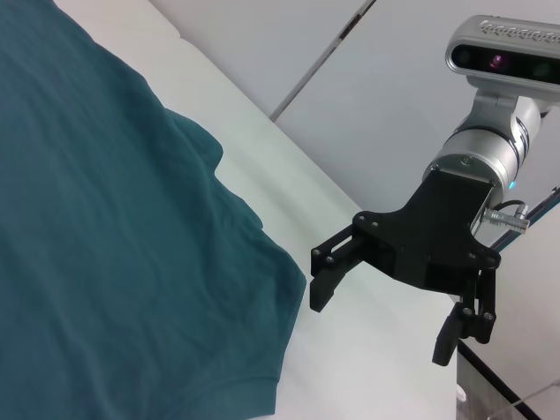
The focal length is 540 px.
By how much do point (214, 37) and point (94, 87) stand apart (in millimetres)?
376

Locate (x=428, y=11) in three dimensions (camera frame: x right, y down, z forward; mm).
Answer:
(194, -259, 713)

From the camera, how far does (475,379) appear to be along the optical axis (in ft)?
7.625

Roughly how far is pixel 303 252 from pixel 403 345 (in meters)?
0.135

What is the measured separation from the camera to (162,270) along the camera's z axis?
359 millimetres

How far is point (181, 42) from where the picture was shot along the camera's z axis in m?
0.791

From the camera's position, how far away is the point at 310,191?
0.696 m

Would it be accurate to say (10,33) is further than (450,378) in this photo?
No

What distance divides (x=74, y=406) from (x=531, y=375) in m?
2.238

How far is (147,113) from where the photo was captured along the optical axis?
50.0 cm

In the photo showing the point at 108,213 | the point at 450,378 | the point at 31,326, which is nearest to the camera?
the point at 31,326

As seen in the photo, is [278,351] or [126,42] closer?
[278,351]

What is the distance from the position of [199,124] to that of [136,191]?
211mm

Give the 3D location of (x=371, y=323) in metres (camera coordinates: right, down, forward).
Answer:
(0.089, 0.110, 0.525)

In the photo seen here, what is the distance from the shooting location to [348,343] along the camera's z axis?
1.520 ft

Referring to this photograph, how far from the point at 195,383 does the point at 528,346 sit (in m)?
2.085

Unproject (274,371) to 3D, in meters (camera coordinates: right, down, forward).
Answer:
(-0.004, 0.108, 0.360)

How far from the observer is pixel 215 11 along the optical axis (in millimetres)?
809

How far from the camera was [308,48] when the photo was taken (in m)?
0.784

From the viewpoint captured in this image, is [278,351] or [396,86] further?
[396,86]

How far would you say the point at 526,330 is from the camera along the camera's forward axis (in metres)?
2.066

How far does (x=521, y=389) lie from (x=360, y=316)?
1963 mm

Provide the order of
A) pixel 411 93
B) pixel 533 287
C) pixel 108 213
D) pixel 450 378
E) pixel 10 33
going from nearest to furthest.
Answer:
pixel 108 213
pixel 10 33
pixel 450 378
pixel 411 93
pixel 533 287
